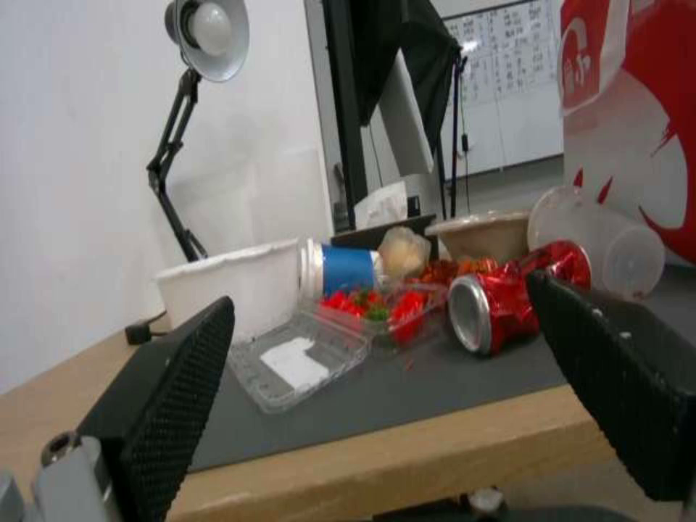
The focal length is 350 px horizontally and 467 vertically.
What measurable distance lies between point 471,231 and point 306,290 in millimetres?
242

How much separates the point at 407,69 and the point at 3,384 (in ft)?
4.509

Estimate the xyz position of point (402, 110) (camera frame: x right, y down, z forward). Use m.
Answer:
(0.202, -0.456, 1.361)

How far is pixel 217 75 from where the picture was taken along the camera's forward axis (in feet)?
1.797

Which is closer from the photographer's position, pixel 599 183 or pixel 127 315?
pixel 599 183

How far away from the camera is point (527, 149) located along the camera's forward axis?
2606mm

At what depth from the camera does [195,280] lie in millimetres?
439

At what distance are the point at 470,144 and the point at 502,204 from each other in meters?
0.602

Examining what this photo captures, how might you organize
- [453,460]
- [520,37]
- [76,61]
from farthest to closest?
1. [520,37]
2. [76,61]
3. [453,460]

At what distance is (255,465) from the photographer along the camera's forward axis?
219 millimetres

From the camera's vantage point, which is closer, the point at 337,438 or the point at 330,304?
the point at 337,438

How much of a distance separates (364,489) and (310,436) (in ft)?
0.176

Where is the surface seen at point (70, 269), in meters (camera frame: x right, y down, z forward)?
(-0.660, 0.001, 0.821)

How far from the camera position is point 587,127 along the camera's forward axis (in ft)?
1.590

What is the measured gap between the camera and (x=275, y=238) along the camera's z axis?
0.798 m

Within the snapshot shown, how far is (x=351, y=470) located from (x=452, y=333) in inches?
7.19

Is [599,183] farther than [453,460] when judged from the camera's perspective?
Yes

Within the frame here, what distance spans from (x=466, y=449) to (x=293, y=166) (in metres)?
0.650

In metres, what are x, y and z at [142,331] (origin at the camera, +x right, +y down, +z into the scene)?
(-0.355, 0.081, 0.599)

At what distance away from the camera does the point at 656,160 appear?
39.3 centimetres

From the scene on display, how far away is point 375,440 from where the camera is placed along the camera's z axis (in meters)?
0.217

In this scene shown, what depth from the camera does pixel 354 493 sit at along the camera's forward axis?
19.2 centimetres

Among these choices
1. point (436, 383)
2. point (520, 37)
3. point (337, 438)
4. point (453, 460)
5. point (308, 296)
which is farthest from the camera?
point (520, 37)
